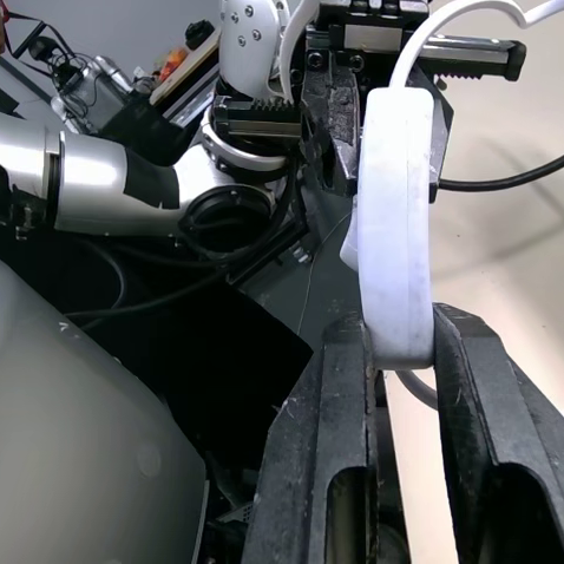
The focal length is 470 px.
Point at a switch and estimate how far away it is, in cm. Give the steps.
Pixel: (395, 222)
Edge pixels: (394, 368), (396, 89)
Size in the image = sqrt((396 - 394)^2 + (368 - 89)^2) = 279 px
Physical size: about 5.7 cm
Distance from the camera = focal length * physical size / size in the image = 470 * 5.7 / 279 = 9.6 cm
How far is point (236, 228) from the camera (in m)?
0.344
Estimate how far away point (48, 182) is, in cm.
28.3
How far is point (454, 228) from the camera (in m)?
0.326
